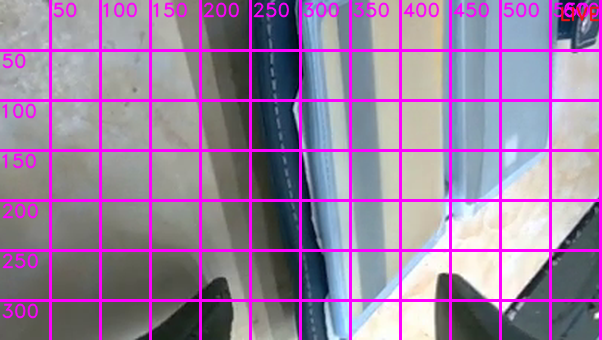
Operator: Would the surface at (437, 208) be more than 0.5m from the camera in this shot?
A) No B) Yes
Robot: A)
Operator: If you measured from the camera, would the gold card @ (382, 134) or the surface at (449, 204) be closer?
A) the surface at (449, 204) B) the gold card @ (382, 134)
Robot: B)
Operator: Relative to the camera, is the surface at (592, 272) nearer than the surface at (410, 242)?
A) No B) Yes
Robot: A)
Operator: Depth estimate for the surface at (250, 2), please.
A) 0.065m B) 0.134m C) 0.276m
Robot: B)
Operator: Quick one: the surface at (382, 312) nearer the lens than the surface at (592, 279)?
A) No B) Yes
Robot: B)
